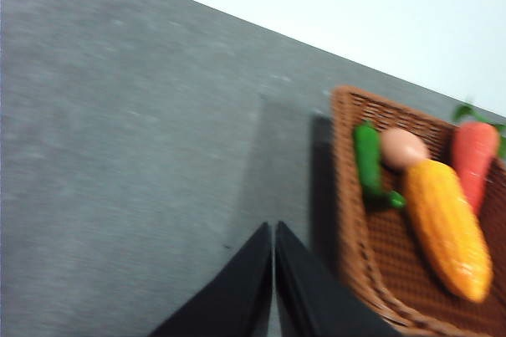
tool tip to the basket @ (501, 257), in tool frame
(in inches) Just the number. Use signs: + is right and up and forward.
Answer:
7.6, -5.4, 6.5
